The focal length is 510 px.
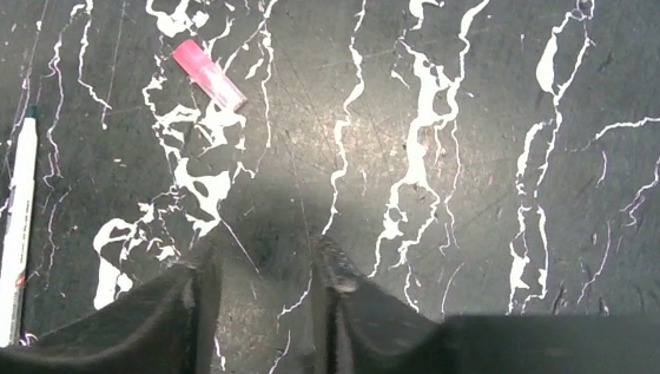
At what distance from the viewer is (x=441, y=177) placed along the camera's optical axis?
252 mm

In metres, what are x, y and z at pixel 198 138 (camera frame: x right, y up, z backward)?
(-0.064, 0.023, -0.243)

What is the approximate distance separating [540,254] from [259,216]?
13.7cm

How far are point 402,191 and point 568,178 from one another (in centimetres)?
8.1

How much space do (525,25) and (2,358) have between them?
262 millimetres

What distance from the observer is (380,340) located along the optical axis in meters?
0.07

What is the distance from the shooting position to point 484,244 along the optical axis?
0.832 feet

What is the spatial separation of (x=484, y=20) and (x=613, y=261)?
132 millimetres

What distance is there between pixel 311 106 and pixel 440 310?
0.383ft

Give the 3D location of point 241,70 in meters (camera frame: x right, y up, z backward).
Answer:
(-0.043, 0.056, -0.244)

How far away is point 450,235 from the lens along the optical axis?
0.828ft

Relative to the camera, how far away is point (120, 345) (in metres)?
0.07

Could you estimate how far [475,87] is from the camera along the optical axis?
0.828 feet

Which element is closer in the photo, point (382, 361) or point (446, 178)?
point (382, 361)

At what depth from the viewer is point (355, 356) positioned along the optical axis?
0.09m

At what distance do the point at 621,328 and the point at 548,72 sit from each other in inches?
9.61

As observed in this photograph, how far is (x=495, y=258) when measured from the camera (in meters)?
0.25

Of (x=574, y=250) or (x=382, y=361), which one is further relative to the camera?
(x=574, y=250)

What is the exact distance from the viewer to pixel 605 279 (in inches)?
10.15

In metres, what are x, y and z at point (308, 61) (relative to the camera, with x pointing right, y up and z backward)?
(-0.011, 0.060, -0.247)

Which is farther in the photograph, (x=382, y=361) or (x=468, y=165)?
(x=468, y=165)
